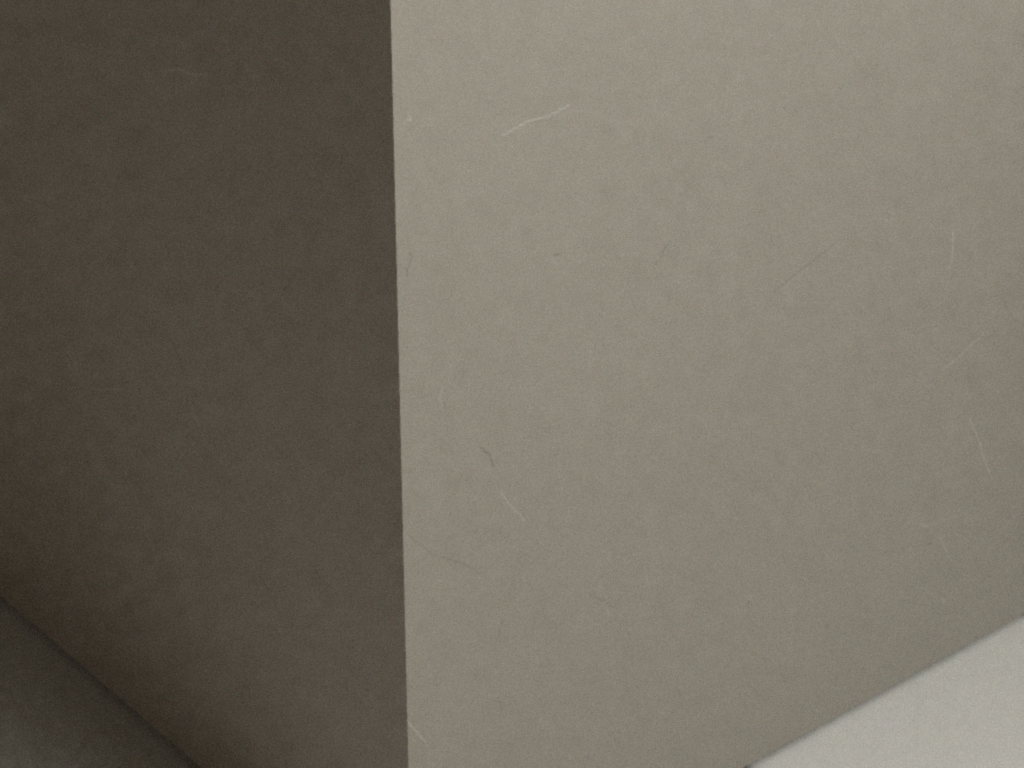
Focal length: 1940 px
Relative to the camera, is the point at [501, 520] farther off than the point at [232, 689]? Reply YES or NO.
NO
Relative to the camera, is the point at [706, 105] farther off than the point at [866, 527]? Reply YES or NO.
NO
Relative to the camera, is the point at [266, 21] farther off than the point at [91, 66]? Reply YES or NO.
NO
Checking: how far is the point at [843, 229] from my camera right now? No need to be exact. Answer in a sentence.
I'd estimate 32 centimetres.
Checking: how far is the point at [501, 520] from the point at [866, 527]? No need to be exact. Tell me briefly.
About 9 centimetres, straight-line.
Not the pixel distance, the real one: how far is the point at [266, 21] from the point at [91, 66]? No need to be exact. Tell me briefly.
5 centimetres or so.
If you stretched a string from the point at [232, 689] straight to the point at [843, 229], how long would it be? No need to be exact. Answer in a sentence.
I get 13 centimetres.
